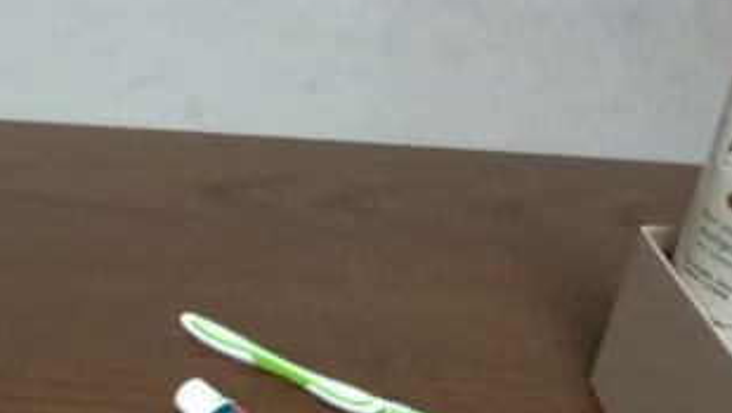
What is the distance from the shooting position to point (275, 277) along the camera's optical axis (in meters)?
0.443

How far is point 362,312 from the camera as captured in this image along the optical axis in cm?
42.2

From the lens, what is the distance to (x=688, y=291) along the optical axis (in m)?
0.299

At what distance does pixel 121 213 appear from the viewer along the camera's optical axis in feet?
1.600

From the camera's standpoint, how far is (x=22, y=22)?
1.831 ft

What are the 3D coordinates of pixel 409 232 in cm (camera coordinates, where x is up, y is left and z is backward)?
(-1.8, -2.8, -50.6)

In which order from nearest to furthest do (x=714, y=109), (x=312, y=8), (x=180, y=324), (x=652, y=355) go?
(x=652, y=355), (x=180, y=324), (x=312, y=8), (x=714, y=109)

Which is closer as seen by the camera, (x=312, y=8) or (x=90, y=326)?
(x=90, y=326)

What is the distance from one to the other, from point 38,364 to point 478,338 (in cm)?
22.3

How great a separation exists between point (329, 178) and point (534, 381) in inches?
9.32

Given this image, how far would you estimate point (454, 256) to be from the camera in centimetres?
48.4

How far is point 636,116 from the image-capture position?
0.635m

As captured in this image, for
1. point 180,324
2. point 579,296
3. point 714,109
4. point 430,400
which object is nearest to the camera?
point 430,400

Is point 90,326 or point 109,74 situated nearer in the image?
point 90,326

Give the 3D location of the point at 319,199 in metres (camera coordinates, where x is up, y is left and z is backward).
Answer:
(0.004, 0.032, -0.533)

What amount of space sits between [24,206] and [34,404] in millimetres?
189

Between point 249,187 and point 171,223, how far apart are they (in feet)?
0.235

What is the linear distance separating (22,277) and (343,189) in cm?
22.4

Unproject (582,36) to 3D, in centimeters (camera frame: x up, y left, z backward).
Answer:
(12.8, -16.3, -59.7)

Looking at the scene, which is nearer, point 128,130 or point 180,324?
point 180,324

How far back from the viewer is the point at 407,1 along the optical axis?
1.878 ft

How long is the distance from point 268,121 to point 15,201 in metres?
0.204

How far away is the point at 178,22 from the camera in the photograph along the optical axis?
56.7 centimetres
